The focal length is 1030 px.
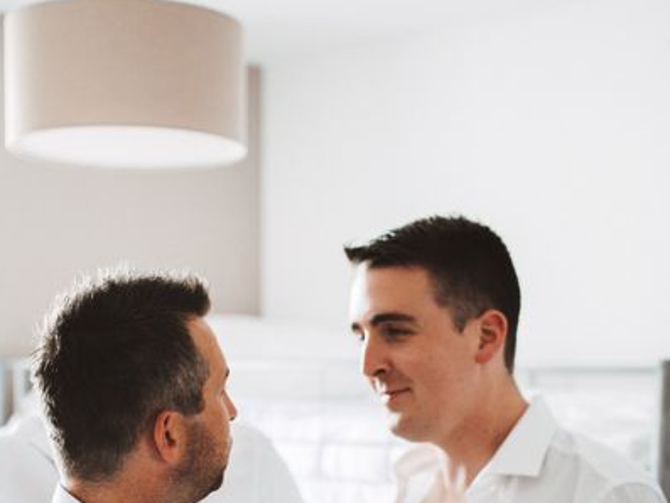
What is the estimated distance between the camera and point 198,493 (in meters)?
1.17

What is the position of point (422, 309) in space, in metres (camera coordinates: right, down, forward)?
(0.13, 0.09, 1.55)

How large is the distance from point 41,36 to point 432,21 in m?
3.08

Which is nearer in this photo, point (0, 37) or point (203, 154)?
point (203, 154)

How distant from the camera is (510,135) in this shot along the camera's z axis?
4.80 m

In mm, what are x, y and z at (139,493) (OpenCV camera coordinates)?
(-216, 268, 1133)

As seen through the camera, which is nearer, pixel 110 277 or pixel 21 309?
pixel 110 277

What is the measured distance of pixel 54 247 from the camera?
4.89 meters

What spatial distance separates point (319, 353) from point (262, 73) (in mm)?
1682

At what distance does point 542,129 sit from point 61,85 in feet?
10.1

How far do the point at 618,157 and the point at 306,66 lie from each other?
188 centimetres

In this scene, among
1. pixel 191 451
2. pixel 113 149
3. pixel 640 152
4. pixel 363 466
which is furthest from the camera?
pixel 640 152

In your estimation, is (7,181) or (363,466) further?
(7,181)

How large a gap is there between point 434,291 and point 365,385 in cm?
295

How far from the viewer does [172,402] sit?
1.13 meters

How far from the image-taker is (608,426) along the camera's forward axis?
314 cm

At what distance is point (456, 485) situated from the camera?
1600 millimetres

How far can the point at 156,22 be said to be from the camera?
200cm

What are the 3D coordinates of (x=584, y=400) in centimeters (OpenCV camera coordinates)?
(89, 53, 369)

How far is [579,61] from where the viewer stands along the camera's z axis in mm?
4543

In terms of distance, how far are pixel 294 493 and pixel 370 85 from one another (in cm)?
365

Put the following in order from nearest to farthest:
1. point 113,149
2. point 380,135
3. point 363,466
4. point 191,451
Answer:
1. point 191,451
2. point 113,149
3. point 363,466
4. point 380,135

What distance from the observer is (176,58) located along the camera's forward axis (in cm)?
201
